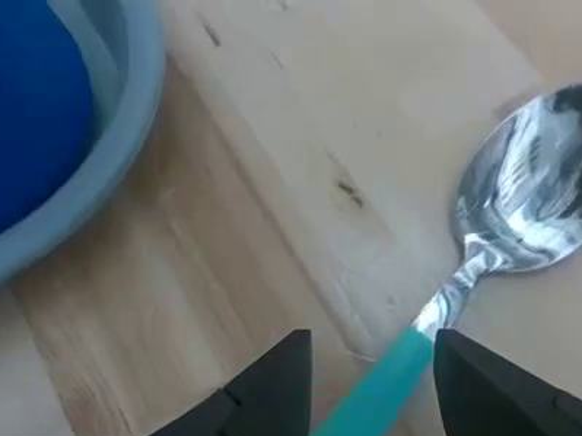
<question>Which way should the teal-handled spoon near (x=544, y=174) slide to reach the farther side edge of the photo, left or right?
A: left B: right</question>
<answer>A</answer>
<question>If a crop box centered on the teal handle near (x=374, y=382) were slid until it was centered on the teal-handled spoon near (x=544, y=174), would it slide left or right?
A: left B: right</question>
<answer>B</answer>
